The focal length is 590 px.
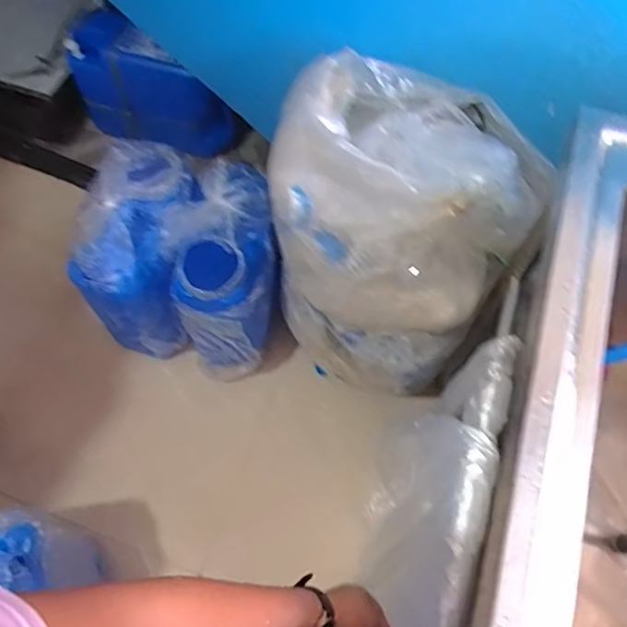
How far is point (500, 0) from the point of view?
85.7cm

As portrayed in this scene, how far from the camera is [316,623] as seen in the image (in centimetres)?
55.1

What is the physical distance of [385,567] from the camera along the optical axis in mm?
930

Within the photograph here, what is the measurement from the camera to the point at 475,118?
976 mm

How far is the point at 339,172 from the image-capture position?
0.805 meters

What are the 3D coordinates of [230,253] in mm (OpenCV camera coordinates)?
(-160, -116, 1119)

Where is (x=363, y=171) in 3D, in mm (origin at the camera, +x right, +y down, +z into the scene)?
(66, -187, 774)

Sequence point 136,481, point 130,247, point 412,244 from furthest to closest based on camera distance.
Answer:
point 136,481, point 130,247, point 412,244

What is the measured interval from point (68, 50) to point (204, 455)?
1.169m

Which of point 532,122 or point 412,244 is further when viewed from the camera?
point 532,122

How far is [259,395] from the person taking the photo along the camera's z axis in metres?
1.503

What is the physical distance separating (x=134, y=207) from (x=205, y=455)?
0.653 meters

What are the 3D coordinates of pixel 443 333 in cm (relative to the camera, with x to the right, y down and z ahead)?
(22.4, 3.4, 100.7)

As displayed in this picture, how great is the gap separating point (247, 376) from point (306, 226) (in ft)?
2.214

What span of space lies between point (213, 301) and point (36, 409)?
665 millimetres

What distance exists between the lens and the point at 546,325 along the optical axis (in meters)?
0.544

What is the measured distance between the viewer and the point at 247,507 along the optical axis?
1.426 metres

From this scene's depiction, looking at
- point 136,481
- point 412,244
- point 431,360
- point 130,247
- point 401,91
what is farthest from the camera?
point 136,481

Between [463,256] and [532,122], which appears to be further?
[532,122]

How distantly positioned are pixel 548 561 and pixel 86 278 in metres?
0.956

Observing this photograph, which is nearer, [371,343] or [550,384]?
[550,384]

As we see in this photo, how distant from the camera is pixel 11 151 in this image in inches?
78.43

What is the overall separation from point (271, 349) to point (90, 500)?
0.568 m
